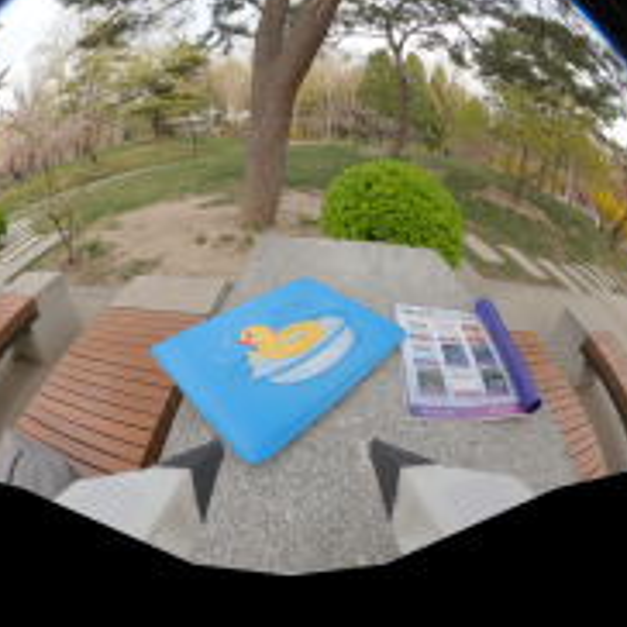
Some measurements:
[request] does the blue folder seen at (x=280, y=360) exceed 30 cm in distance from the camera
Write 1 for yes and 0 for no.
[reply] 1
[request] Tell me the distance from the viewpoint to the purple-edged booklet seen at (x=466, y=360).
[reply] Roughly 46.3 cm
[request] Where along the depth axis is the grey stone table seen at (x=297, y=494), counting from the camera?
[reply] Roughly 27.5 cm
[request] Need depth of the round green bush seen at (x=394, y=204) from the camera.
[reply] Roughly 161.0 cm
